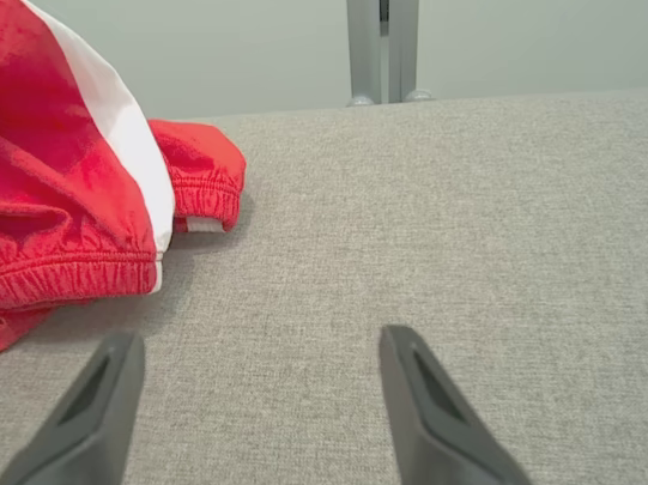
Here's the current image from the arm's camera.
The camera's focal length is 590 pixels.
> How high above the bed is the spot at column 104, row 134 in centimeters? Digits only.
6.9
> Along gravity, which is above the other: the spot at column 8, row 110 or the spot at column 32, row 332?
spot at column 8, row 110
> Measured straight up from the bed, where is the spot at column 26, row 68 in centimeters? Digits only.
10.3
